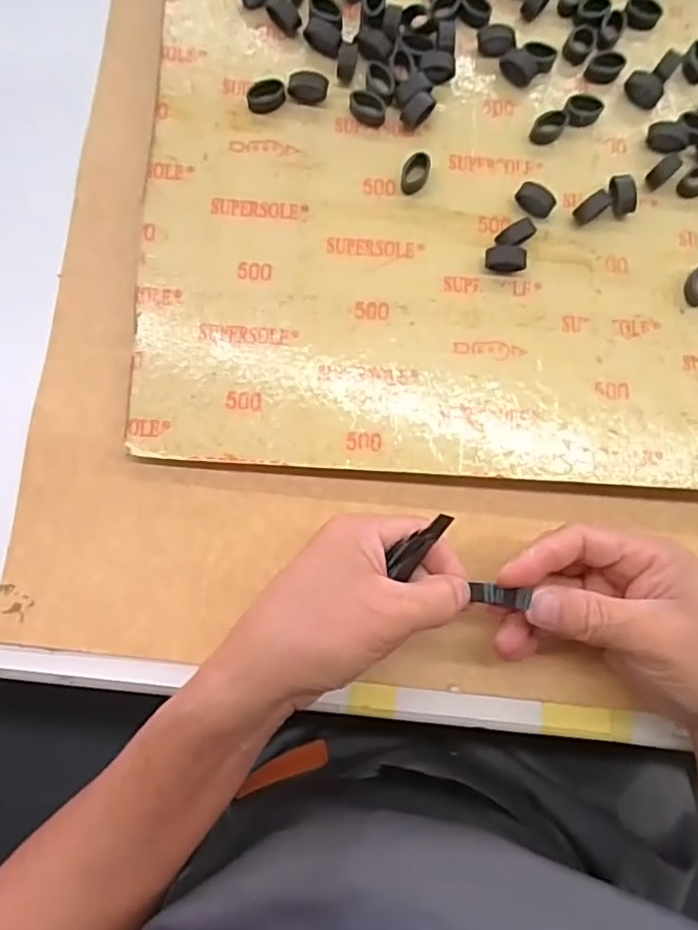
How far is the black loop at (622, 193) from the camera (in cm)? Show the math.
Endpoints: (616, 175), (622, 217)
Physical size ≈ 2.4 cm
Size in the image = √((622 - 616)² + (217 - 175)²) = 42 px
Focal length ≈ 620 px
Depth = focal length × physical size / size in the image = 620 × 2.4 / 42 = 35.4 cm
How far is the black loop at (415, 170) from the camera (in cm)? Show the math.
Endpoints: (419, 151), (410, 195)
Physical size ≈ 2.5 cm
Size in the image = √((419 - 410)² + (195 - 151)²) = 45 px
Depth = focal length × physical size / size in the image = 620 × 2.5 / 45 = 34.4 cm
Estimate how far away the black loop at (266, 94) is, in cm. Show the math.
Endpoints: (246, 96), (285, 96)
Physical size ≈ 2.2 cm
Size in the image = 285 - 246 = 39 px
Depth = focal length × physical size / size in the image = 620 × 2.2 / 39 = 35.0 cm
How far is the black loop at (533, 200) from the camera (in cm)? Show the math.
Endpoints: (519, 188), (551, 211)
Physical size ≈ 2.2 cm
Size in the image = √((551 - 519)² + (211 - 188)²) = 39 px
Depth = focal length × physical size / size in the image = 620 × 2.2 / 39 = 35.0 cm
